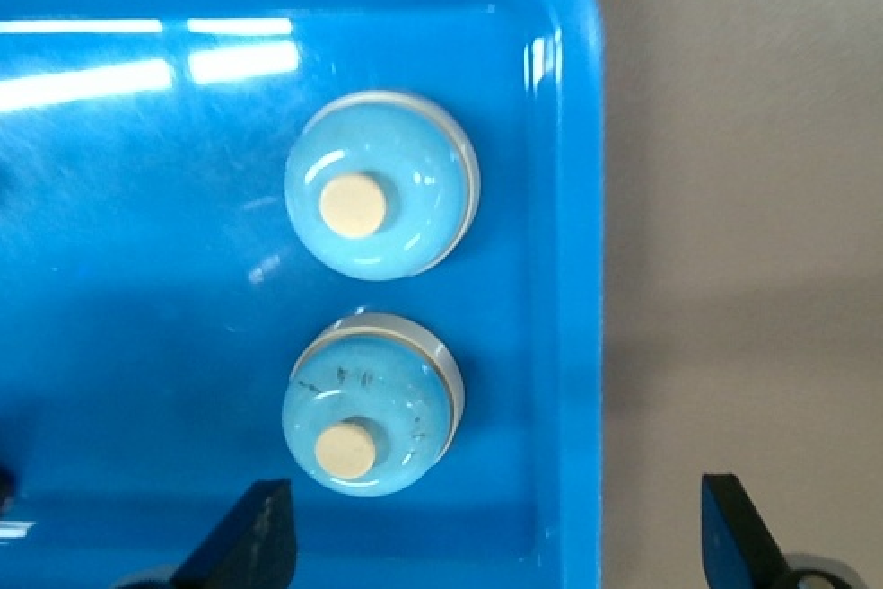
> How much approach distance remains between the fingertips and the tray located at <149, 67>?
Still 9.4 centimeters.
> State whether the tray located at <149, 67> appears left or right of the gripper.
It's left for the tray located at <149, 67>.
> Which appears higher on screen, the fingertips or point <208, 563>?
The fingertips are higher in the image.
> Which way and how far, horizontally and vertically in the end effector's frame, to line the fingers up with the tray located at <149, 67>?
Go 12.7 centimeters left and 10.9 centimeters up.
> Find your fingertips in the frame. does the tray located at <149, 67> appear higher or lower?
The tray located at <149, 67> is higher in the frame.
